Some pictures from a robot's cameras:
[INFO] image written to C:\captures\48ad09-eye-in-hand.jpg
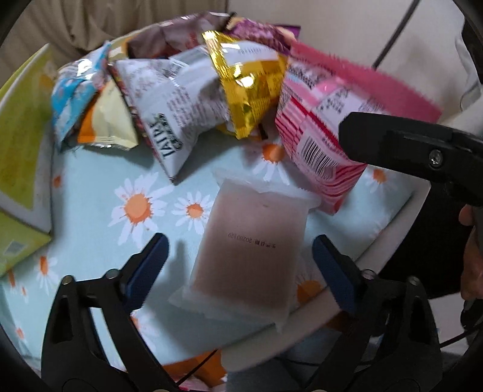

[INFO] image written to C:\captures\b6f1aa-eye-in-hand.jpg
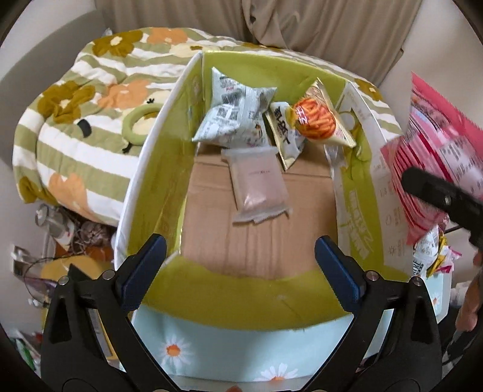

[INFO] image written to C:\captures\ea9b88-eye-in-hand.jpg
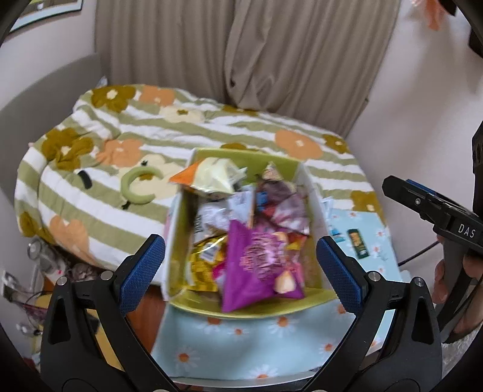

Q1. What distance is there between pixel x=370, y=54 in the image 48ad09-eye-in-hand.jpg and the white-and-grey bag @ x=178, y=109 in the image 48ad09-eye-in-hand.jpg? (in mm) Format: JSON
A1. {"result_mm": 713}

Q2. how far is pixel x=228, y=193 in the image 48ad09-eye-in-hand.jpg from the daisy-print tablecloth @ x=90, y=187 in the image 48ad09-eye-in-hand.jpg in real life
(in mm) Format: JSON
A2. {"result_mm": 156}

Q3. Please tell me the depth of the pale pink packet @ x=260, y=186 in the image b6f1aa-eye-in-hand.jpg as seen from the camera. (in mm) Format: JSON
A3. {"result_mm": 238}

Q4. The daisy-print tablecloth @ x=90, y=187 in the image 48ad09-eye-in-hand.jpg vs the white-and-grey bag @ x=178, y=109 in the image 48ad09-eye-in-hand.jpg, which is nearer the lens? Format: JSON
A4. {"result": "white-and-grey bag"}

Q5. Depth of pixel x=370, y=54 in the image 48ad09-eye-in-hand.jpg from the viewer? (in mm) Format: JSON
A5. {"result_mm": 414}

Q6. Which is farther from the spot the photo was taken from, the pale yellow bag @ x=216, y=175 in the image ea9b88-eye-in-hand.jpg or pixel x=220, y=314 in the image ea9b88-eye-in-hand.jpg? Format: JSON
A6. {"result": "pale yellow bag @ x=216, y=175 in the image ea9b88-eye-in-hand.jpg"}

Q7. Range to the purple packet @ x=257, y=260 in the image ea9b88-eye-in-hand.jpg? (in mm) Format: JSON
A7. {"result_mm": 240}

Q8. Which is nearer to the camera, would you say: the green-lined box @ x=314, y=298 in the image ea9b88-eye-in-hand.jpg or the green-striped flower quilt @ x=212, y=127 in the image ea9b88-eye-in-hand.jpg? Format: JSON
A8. {"result": "green-lined box"}

